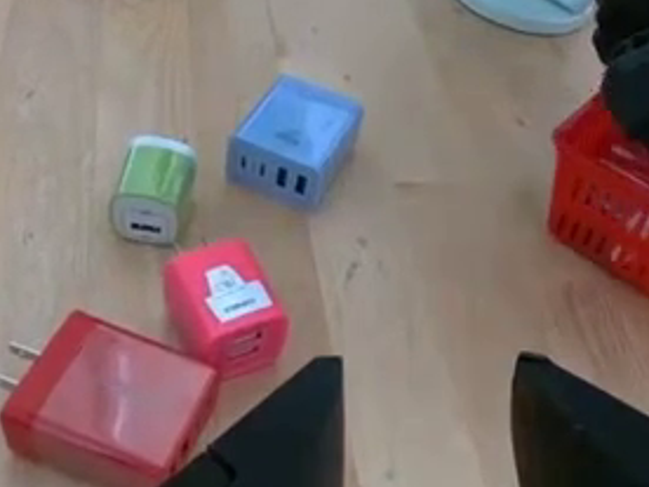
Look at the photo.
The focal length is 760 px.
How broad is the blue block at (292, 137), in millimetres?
Best guess: 45 mm.
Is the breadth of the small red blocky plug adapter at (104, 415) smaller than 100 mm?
Yes.
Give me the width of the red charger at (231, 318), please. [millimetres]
Somewhere near 35 mm.
